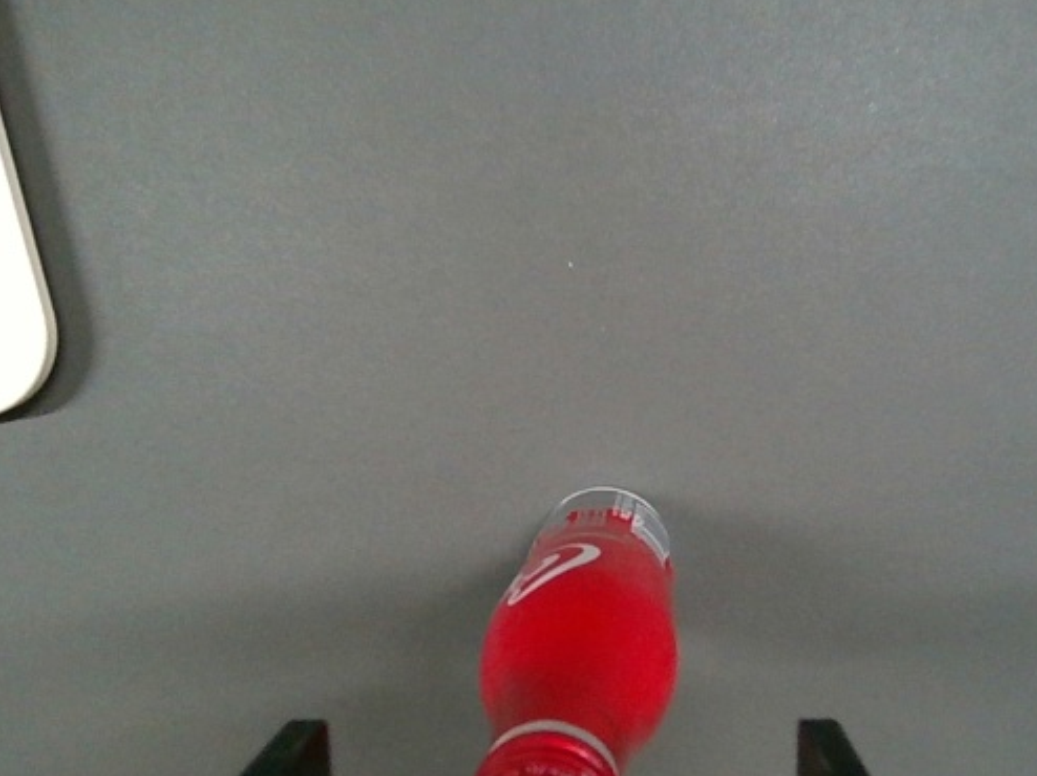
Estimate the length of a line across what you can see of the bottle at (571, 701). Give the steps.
Actual size ≈ 4.1 cm
Edge pixels: (480, 671), (654, 729)
Size in pixels = √((654 - 480)² + (729 - 671)²) = 183 px
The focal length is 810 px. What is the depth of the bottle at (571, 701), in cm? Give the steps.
Depth = focal length · actual size / size in pixels = 810 · 4.1 / 183 = 18.1 cm
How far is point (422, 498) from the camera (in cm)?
31.1
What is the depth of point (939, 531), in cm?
30.5
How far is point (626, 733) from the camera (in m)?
0.152
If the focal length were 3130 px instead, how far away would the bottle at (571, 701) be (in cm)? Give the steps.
Depth = focal length · actual size / size in pixels = 3130 · 4.1 / 183 = 70.1 cm
